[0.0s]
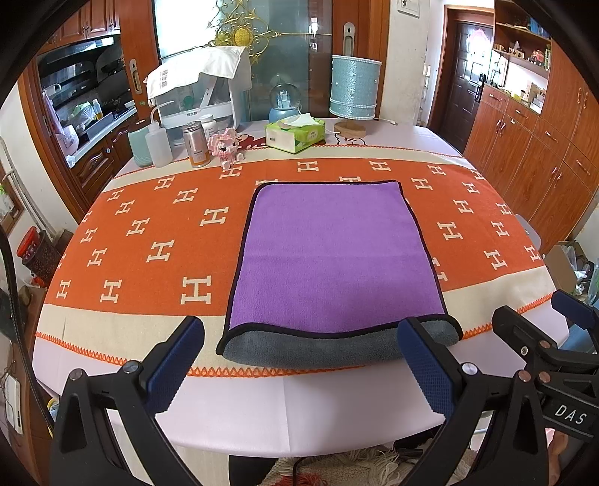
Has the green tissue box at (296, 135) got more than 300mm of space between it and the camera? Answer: yep
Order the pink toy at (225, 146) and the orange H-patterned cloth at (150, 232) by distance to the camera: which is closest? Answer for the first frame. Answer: the orange H-patterned cloth
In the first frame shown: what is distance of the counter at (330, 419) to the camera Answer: 201mm
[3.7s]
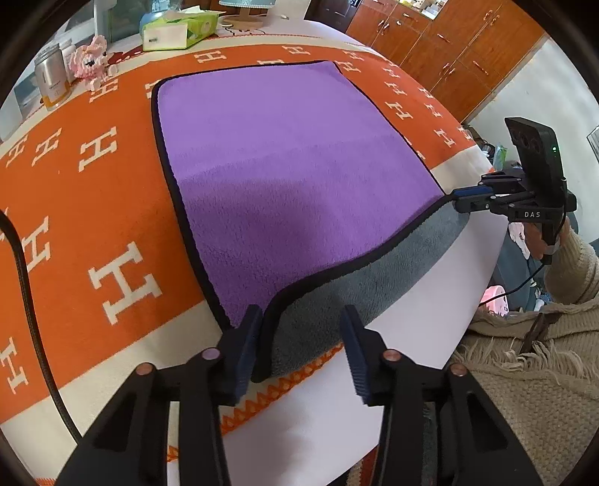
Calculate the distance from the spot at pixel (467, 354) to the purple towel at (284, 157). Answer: 273mm
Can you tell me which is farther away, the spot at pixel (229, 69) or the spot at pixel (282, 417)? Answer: the spot at pixel (229, 69)
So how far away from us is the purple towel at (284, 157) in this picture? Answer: 193mm
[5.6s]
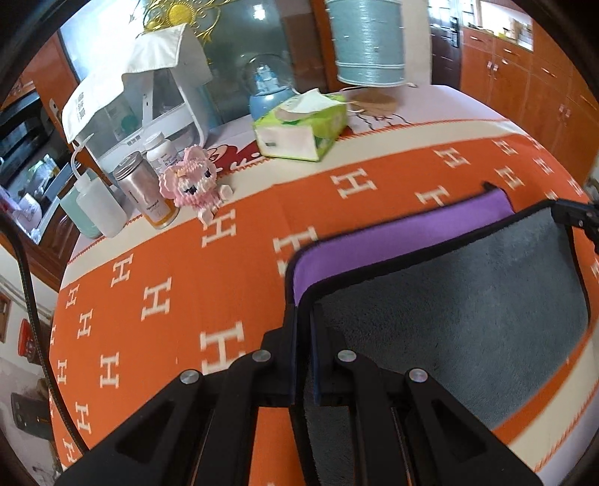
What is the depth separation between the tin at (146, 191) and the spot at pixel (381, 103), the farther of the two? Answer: 116mm
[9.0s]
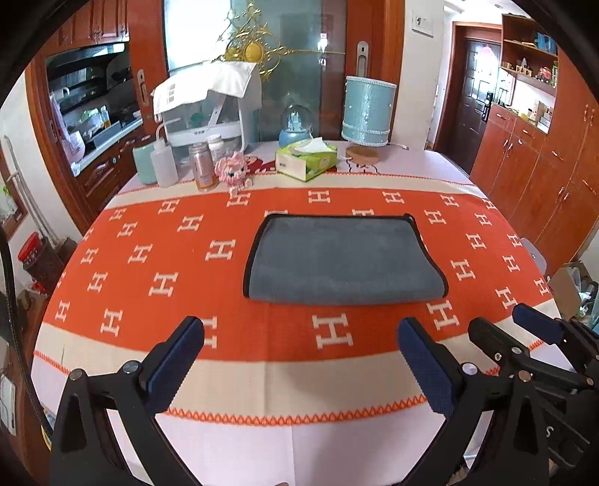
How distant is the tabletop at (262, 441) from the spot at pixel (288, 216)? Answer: 366mm
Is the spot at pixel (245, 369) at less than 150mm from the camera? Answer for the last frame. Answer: nope
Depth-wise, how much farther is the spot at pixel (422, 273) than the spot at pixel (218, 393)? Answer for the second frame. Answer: 121mm
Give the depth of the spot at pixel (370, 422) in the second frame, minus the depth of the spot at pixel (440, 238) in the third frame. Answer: -59mm
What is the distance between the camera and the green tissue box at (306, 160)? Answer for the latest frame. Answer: 490mm
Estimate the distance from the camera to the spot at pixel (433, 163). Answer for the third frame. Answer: 269mm
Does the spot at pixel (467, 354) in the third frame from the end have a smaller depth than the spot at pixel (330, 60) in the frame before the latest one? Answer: yep
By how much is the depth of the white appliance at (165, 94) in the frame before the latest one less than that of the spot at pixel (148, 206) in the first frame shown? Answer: 139mm
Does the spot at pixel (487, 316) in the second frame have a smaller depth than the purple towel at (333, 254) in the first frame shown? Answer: yep
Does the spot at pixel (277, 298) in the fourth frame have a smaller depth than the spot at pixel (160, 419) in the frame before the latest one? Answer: nope
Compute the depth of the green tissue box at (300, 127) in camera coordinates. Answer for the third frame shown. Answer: 266mm
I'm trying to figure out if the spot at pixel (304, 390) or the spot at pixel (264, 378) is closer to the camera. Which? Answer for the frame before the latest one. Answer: the spot at pixel (264, 378)
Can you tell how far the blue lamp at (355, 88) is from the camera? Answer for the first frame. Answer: 484mm
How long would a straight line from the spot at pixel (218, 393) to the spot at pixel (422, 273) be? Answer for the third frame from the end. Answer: 185mm
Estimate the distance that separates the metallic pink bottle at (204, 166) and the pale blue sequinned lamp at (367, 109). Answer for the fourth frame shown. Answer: 429mm
